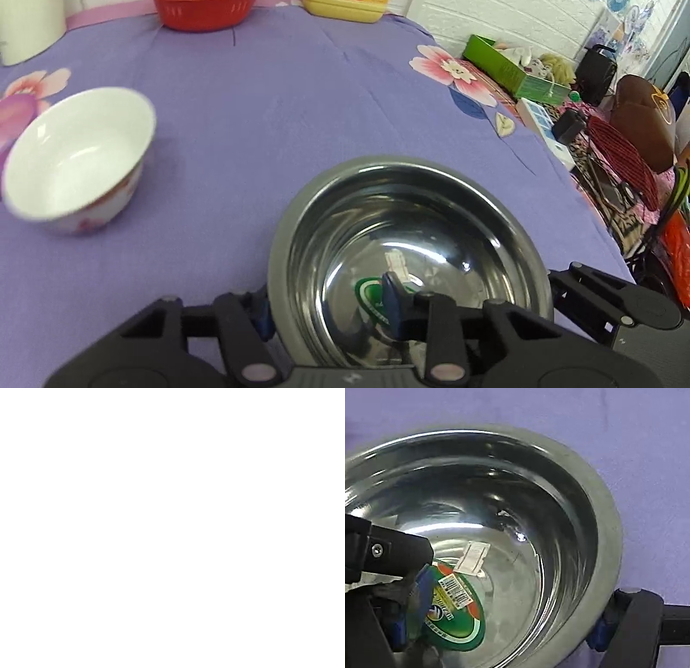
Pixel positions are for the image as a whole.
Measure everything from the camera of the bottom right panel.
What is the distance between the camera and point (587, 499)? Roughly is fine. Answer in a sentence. The camera sees point (587, 499) at a depth of 0.13 m.
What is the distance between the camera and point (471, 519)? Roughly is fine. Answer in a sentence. The camera sees point (471, 519) at a depth of 0.16 m.
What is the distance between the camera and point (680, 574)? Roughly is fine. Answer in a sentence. The camera sees point (680, 574) at a depth of 0.18 m.
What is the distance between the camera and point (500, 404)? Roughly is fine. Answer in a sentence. The camera sees point (500, 404) at a depth of 0.32 m.
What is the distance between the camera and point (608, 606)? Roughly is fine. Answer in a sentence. The camera sees point (608, 606) at a depth of 0.10 m.
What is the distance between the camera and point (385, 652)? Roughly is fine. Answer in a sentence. The camera sees point (385, 652) at a depth of 0.07 m.
